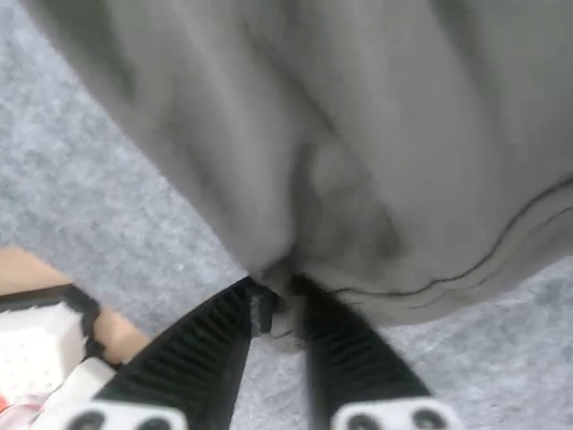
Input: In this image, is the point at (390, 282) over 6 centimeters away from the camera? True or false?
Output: True
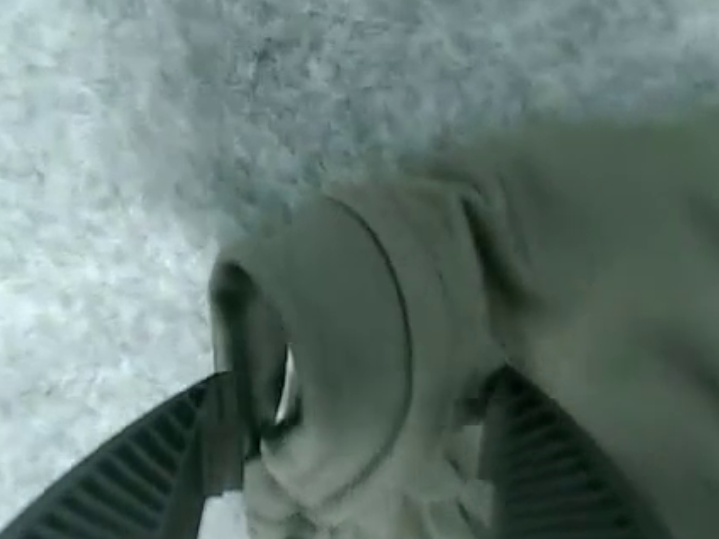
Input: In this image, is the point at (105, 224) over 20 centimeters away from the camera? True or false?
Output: False
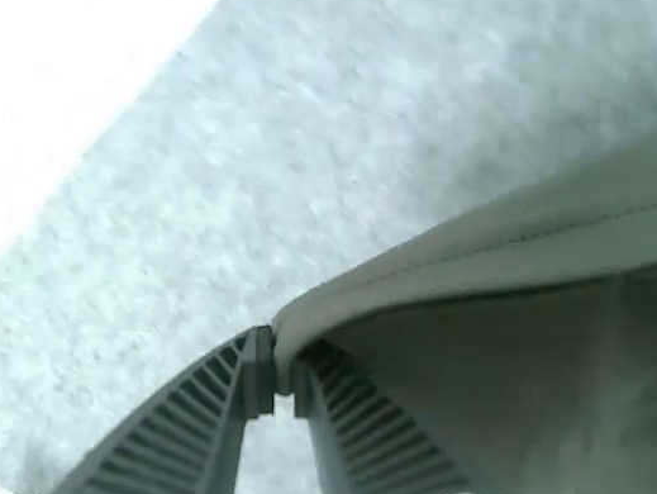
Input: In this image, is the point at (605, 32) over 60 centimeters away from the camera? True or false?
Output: False
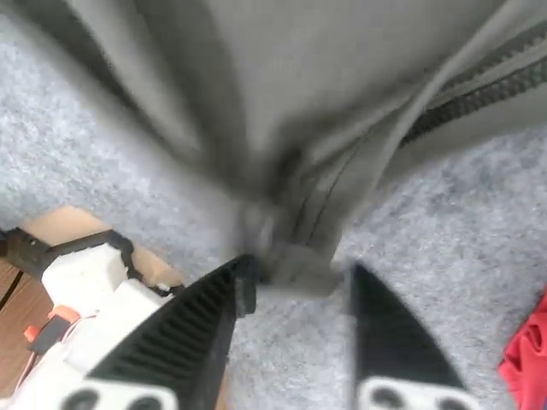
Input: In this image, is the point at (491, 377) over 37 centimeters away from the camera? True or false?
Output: False
